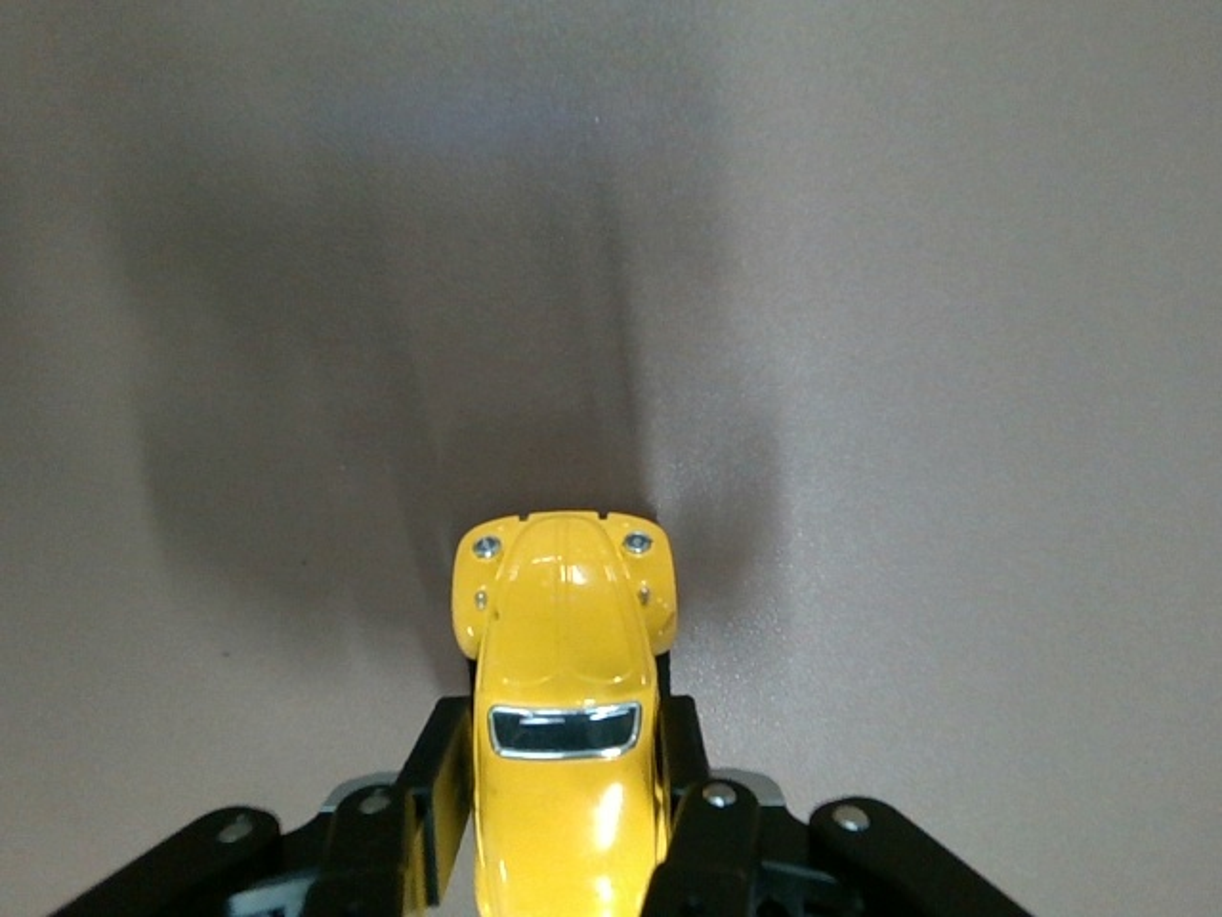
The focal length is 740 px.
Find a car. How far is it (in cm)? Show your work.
Pixel: (568, 726)
Endpoints: (472, 713), (657, 713)
Size in pixels = 657 − 472 = 185 px
True size ≈ 3.2 cm
Distance = focal length × true size / size in pixels = 740 × 3.2 / 185 = 12.8 cm
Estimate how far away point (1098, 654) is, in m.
0.169
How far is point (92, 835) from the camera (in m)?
0.173
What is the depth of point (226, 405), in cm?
15.7
